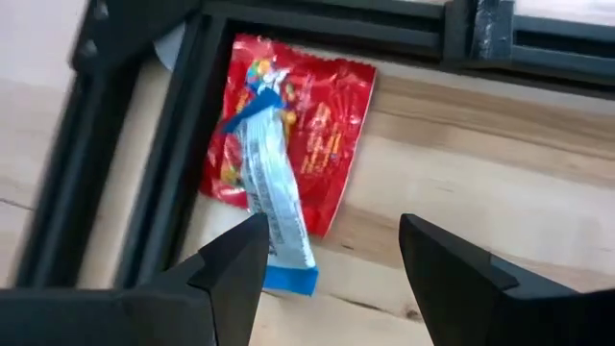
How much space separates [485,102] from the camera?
0.140 meters

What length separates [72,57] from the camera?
15.4 centimetres

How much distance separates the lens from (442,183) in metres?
0.141

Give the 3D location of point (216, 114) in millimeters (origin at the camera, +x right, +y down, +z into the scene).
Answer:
(-46, -30, 154)

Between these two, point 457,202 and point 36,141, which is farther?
point 36,141

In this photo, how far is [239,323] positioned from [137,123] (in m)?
0.138

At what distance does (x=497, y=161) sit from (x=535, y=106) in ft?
0.098

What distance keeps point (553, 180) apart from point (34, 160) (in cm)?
27.1

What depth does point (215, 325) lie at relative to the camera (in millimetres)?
60

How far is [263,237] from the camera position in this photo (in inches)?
3.77

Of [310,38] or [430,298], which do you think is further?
[310,38]

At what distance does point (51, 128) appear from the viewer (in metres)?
0.180

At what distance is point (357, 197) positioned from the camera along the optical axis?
14.7 centimetres

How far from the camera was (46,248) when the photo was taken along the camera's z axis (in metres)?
0.153

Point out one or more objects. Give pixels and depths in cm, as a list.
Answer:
- blue-and-white packet (271, 196): 13.4 cm
- red packet (327, 125): 14.4 cm

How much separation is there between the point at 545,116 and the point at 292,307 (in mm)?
143

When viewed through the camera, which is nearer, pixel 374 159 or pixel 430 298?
pixel 430 298

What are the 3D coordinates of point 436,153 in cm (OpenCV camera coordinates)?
(5.8, -1.0, 14.2)
